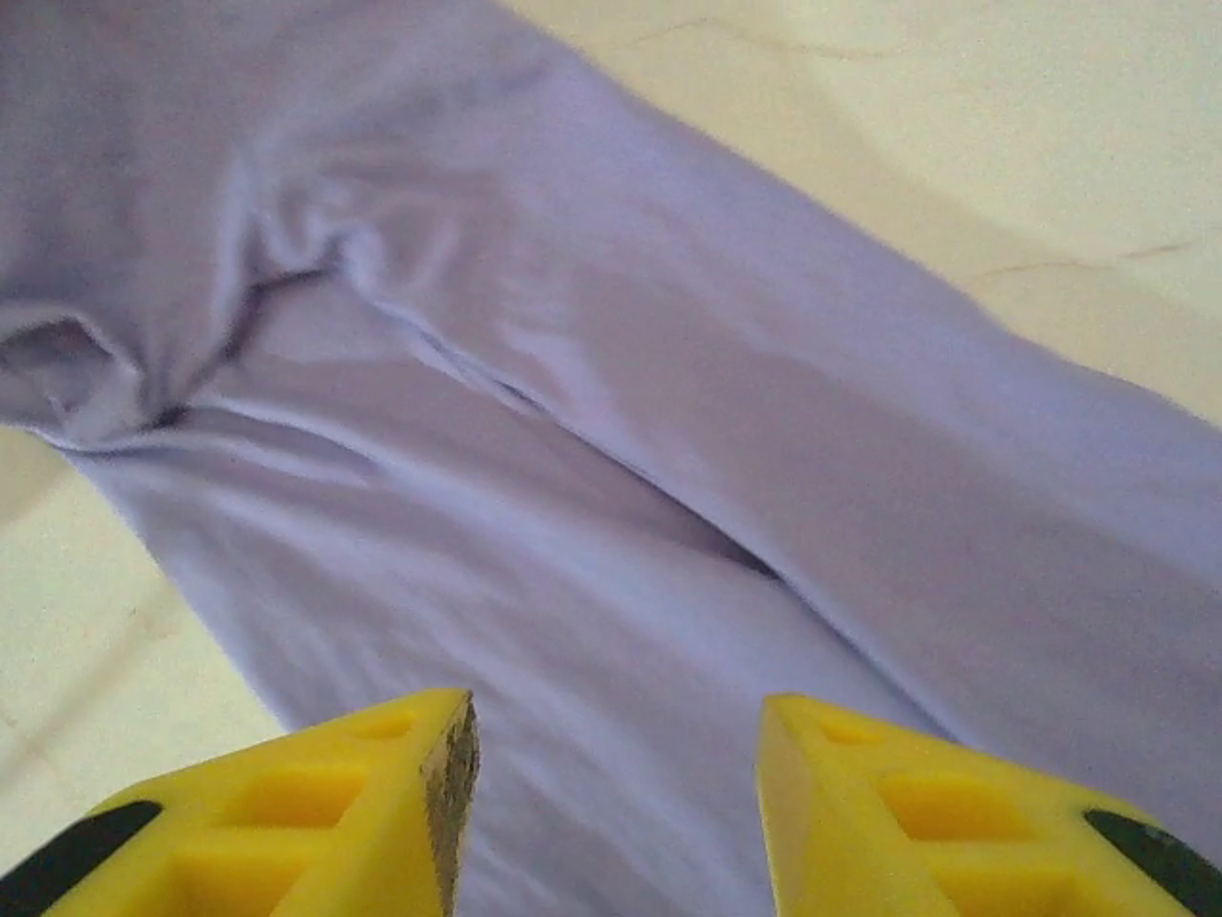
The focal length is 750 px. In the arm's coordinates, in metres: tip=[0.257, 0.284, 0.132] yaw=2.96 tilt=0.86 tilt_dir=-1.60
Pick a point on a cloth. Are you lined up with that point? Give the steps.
Cloth: pixel (464, 377)
Where the gripper would land if it went straight down: (690, 745)
Error right in the picture ≈ -0.073 m
Error up in the picture ≈ 0.118 m
Picture right, in the arm's axes = (cos(yaw), sin(yaw)) = (cos(2.96), sin(2.96)) = (-0.984, 0.181)
Picture up, in the arm's axes = (-sin(yaw), cos(yaw)) = (-0.181, -0.984)
Move = error right × picture right + error up × picture up = -0.073 × (-0.984, 0.181) + 0.118 × (-0.181, -0.984) = (0.050, -0.129) m
New position = tip + move = (0.257, 0.284) + (0.050, -0.129) = (0.307, 0.155) m
Distance to move = √(0.050² + (-0.129)²) = 0.138 m
Lined up (within 0.02 m)? 0.138 ≥ 0.02, so no
